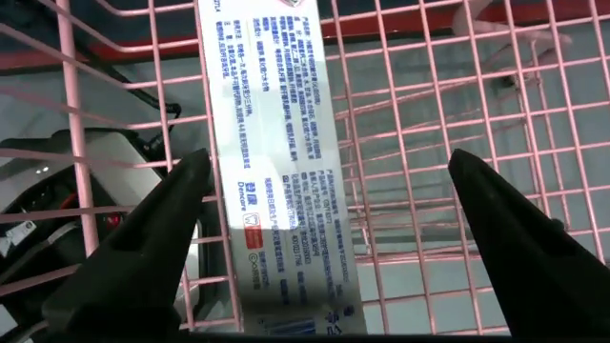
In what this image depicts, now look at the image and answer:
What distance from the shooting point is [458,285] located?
697 millimetres

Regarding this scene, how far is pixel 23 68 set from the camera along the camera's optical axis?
0.831m

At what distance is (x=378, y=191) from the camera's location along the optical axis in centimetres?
73.3

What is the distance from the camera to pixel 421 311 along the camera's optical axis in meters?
0.727

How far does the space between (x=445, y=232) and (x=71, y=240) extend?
792mm

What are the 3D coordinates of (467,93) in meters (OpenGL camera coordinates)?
(0.403, 0.190, -0.742)

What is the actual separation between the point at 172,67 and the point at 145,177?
0.370 metres

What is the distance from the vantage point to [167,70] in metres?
0.817

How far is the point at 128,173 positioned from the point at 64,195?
16.0 cm

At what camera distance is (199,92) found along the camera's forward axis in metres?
0.810

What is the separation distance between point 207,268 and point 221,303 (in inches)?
7.44

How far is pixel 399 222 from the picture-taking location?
2.354ft

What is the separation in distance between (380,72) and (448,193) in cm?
33.1

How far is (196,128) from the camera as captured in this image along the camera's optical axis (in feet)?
2.612

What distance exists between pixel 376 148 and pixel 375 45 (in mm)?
256

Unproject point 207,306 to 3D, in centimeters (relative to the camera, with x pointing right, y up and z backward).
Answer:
(-18.9, -27.7, -65.7)

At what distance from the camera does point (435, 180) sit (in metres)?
0.725

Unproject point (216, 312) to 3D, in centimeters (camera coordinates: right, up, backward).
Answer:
(-19.1, -32.9, -74.4)

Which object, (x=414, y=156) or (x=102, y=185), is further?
(x=414, y=156)
